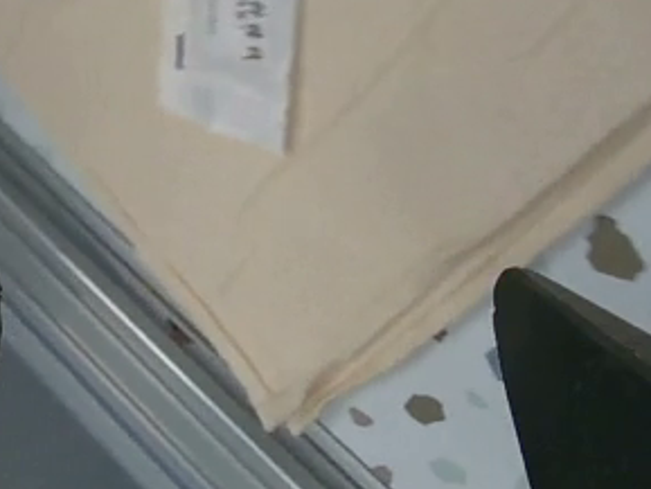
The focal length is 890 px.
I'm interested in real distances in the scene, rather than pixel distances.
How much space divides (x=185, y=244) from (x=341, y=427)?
3.68 inches

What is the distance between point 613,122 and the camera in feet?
0.761

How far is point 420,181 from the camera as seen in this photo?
276 millimetres

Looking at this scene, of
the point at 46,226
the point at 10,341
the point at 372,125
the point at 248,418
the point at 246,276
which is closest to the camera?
the point at 372,125

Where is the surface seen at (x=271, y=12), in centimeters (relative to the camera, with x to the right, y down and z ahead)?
(-1.7, -7.4, 27.8)

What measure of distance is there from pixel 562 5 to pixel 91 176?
21.8cm

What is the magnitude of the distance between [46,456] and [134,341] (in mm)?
142

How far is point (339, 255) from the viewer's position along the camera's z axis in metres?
0.308

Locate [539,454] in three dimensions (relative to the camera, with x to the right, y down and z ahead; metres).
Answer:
(0.030, 0.030, 0.131)

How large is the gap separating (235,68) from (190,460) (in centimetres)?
20.6

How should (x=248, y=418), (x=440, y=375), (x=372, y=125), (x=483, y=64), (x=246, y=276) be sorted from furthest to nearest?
1. (x=248, y=418)
2. (x=246, y=276)
3. (x=440, y=375)
4. (x=372, y=125)
5. (x=483, y=64)

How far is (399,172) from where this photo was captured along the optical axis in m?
0.279

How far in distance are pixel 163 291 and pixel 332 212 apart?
0.385ft

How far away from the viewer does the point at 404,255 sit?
0.290m

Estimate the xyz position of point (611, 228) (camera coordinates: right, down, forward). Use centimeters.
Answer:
(7.8, -0.5, 25.1)

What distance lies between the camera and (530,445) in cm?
13.6

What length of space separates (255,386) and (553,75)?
0.181 metres

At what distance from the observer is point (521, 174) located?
25.4cm

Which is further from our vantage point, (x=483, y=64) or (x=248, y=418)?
(x=248, y=418)

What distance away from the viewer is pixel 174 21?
30.6 centimetres

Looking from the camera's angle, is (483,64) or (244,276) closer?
(483,64)

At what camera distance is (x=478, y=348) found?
29.5 cm
